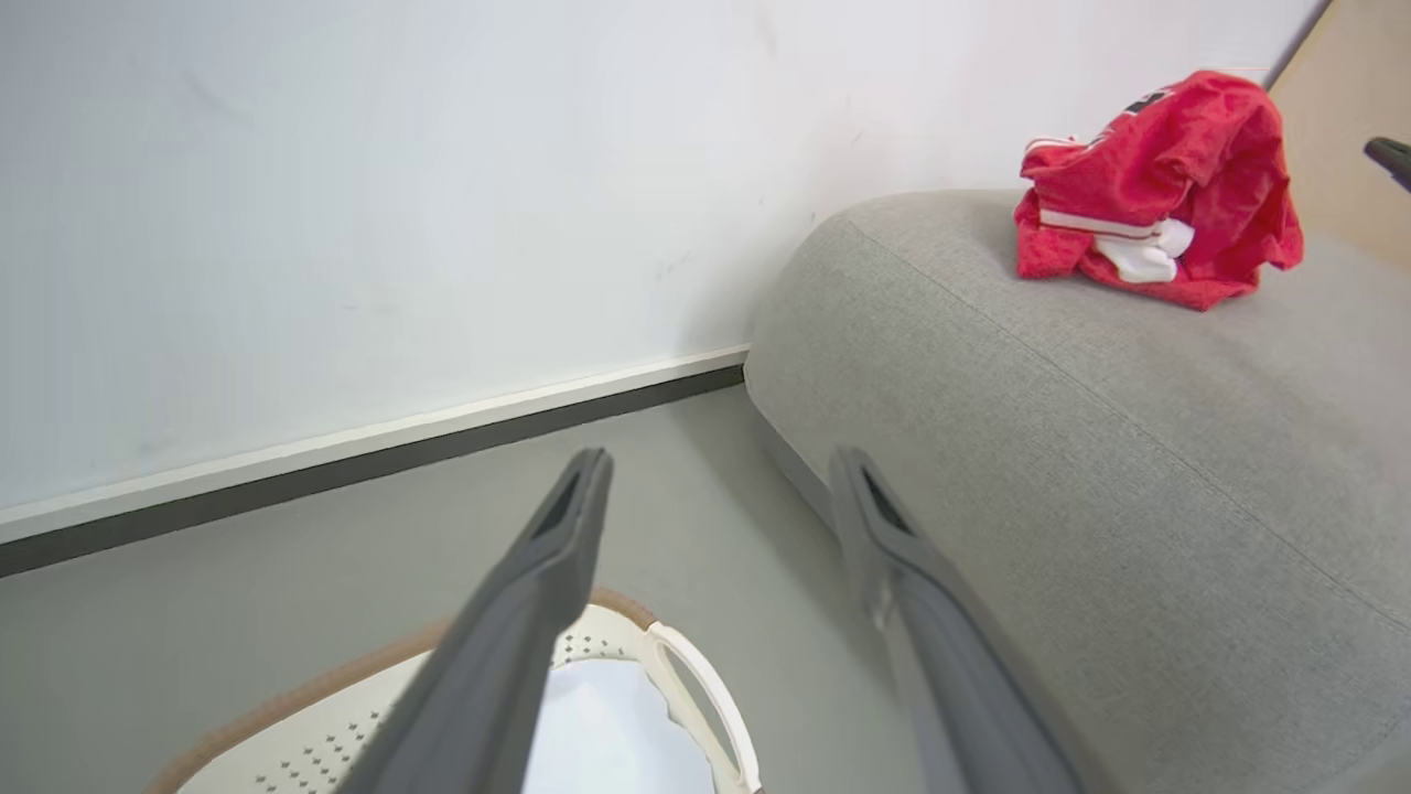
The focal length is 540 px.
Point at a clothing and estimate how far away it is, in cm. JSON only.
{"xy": [1183, 161], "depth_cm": 33.5}
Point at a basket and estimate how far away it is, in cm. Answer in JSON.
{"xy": [287, 751], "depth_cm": 28.6}
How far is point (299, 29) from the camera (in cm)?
31.3
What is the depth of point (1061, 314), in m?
0.388
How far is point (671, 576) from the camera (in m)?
0.554
